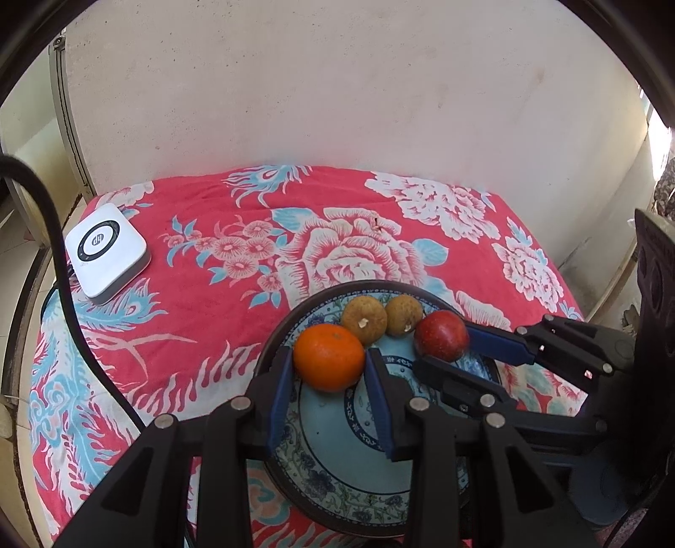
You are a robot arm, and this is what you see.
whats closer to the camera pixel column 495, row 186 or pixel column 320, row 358 pixel column 320, row 358
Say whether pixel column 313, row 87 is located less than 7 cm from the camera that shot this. no
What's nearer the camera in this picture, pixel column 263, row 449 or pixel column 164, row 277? pixel column 263, row 449
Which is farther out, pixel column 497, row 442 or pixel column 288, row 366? pixel column 288, row 366
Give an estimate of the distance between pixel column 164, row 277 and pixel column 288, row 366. 11.1 cm
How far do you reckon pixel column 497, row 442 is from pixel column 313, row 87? 26.3 cm
